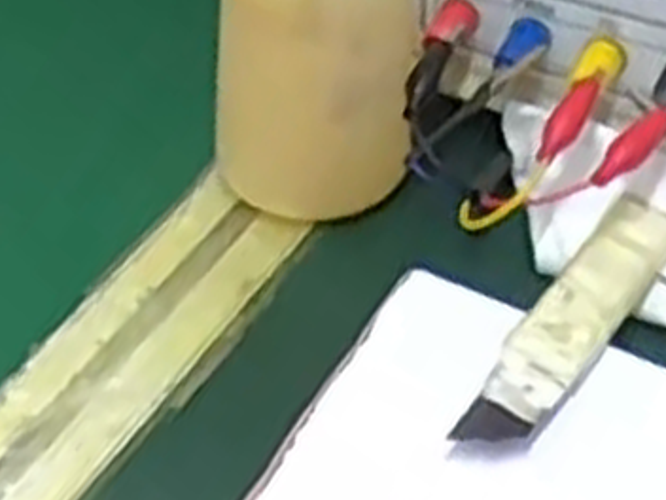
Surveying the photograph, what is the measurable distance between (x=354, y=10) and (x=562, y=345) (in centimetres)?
11.3

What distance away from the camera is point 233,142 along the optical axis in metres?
0.46

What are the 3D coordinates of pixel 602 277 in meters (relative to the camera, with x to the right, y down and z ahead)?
(0.077, 0.008, 0.424)

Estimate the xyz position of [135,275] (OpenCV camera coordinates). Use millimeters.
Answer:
(-61, 8, 452)

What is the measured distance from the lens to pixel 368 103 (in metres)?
0.44

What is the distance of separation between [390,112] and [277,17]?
0.05 m

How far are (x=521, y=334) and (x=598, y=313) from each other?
25mm

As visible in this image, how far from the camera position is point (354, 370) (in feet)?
1.31

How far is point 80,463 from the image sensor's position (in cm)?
40.0

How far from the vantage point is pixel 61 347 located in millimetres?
431

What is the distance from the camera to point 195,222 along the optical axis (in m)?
0.47

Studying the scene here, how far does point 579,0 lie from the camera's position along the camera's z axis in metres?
0.46

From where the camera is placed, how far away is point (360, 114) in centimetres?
44.3

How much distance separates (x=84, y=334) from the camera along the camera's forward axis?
1.428ft

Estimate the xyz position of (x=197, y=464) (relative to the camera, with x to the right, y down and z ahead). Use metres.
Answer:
(-0.038, 0.059, 0.410)

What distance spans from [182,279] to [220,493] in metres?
0.07
